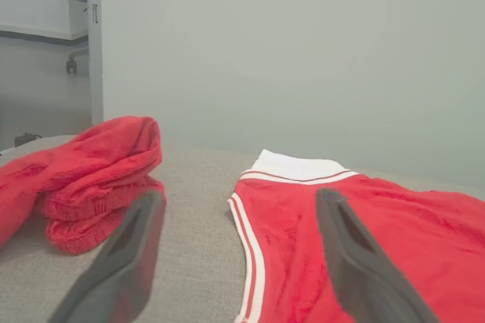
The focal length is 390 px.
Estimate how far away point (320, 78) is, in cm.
80.8
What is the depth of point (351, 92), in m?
0.817
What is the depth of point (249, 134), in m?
0.877
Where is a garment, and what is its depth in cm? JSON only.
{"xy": [80, 180], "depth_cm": 30.4}
